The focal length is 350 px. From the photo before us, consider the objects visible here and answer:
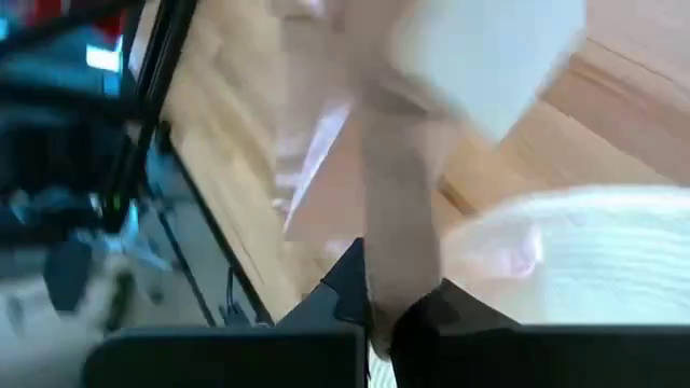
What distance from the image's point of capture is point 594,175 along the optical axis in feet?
0.63

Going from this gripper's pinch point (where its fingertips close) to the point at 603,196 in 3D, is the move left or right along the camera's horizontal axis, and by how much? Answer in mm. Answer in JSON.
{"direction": "right", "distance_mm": 130}

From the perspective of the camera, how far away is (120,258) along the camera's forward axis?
2616 millimetres

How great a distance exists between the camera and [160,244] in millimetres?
2344

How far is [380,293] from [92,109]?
1.881ft

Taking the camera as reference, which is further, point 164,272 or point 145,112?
point 164,272

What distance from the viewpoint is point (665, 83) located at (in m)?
0.17

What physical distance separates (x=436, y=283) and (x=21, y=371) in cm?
325.3

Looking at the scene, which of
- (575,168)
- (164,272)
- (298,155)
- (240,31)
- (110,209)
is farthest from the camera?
(164,272)

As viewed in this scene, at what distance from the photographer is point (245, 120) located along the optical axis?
412 mm

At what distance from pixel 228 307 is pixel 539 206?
32.0cm

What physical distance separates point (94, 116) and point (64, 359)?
9.319ft

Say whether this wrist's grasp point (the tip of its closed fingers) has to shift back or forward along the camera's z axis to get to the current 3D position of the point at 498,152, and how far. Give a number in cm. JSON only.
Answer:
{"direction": "forward", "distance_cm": 11.8}

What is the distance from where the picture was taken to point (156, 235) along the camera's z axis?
93.84 inches

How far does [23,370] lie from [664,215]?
328.5 centimetres

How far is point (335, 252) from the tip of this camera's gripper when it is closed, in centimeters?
21.2

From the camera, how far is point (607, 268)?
0.616 feet

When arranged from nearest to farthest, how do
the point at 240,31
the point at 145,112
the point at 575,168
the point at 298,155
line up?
the point at 575,168 → the point at 298,155 → the point at 240,31 → the point at 145,112

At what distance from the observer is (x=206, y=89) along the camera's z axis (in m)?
0.47

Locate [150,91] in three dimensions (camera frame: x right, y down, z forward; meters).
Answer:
(-0.310, -0.166, 0.552)

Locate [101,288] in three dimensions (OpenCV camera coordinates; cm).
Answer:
(-178.4, 67.8, 253.7)

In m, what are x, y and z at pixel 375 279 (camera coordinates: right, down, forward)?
(0.006, 0.018, 0.076)

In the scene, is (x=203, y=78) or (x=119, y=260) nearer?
(x=203, y=78)

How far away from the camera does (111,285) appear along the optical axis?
259.2cm

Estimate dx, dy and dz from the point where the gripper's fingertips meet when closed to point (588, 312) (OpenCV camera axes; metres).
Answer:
(0.124, 0.046, 0.084)

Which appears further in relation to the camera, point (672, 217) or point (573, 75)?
point (573, 75)

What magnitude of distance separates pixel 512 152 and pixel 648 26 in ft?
0.29
